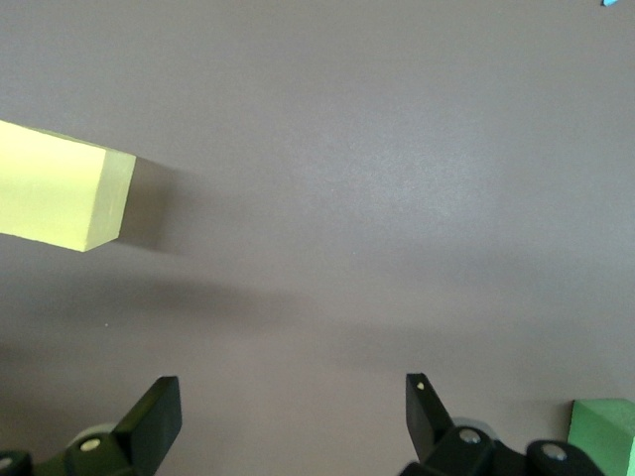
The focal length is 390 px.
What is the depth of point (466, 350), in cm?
34.7
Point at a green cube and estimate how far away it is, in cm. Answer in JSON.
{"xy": [602, 423], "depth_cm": 34.8}
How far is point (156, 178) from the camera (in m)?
0.28
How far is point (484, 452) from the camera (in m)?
0.10
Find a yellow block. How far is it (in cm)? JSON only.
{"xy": [64, 185], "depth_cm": 22.4}
